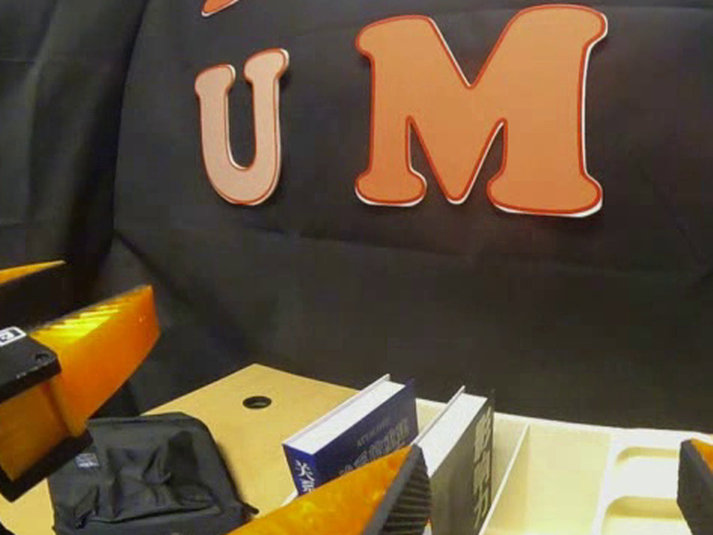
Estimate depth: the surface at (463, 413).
0.367 m
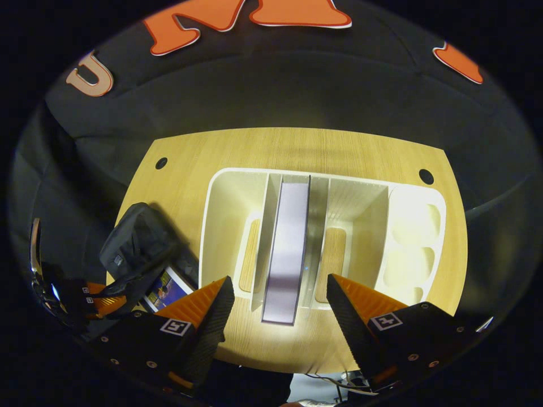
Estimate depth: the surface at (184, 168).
0.535 m
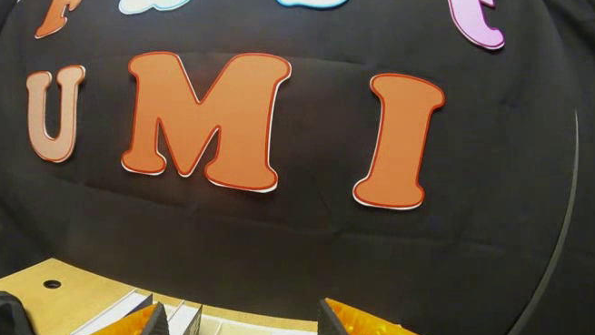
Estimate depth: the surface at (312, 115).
0.546 m
